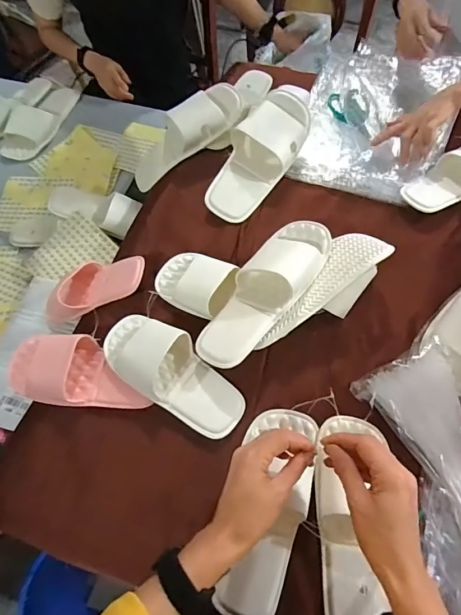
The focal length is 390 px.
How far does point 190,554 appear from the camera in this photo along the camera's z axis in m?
0.373

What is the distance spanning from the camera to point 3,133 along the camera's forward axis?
39.02 inches

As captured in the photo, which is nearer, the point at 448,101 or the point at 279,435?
the point at 279,435

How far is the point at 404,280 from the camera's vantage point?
2.055 ft

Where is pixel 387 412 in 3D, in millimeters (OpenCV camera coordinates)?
(211, 139, 525)

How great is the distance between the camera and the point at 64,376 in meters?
0.568

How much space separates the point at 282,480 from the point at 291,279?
26.7 centimetres

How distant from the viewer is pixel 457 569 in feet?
1.476

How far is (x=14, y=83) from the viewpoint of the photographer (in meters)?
1.559

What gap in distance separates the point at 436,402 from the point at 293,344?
20.8 centimetres

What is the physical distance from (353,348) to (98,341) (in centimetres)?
38.8

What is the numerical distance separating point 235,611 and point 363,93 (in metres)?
0.888

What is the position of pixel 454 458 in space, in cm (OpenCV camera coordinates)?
(27.9, 18.6, 48.7)

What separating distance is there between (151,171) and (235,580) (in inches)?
28.14

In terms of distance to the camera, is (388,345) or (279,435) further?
(388,345)

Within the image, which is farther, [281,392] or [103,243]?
[103,243]

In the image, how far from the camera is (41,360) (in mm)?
600

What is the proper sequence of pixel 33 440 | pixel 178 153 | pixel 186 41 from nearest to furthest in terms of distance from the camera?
pixel 33 440, pixel 178 153, pixel 186 41

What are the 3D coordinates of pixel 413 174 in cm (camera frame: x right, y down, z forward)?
(33.5, -24.4, 69.2)

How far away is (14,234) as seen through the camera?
85.6 cm

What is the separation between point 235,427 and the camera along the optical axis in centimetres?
55.6

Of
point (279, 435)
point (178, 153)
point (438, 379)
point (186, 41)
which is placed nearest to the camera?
point (279, 435)

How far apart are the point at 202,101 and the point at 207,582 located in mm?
740
